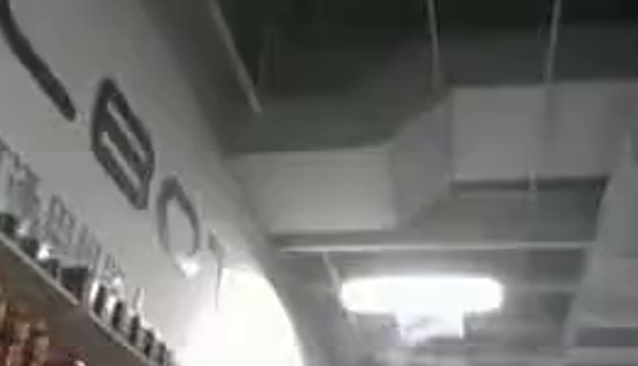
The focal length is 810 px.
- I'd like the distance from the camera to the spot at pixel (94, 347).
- The spot at pixel (94, 347) sits about 2490 mm away.
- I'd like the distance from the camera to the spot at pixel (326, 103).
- The spot at pixel (326, 103) sits about 5181 mm away.
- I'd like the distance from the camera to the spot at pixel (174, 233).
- The spot at pixel (174, 233) sits about 4231 mm away.
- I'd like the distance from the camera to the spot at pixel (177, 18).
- The spot at pixel (177, 18) sits about 4485 mm away.
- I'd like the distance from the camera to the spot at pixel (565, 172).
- The spot at pixel (565, 172) sits about 5512 mm away.
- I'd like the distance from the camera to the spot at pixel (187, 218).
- The spot at pixel (187, 218) sits about 4429 mm away.
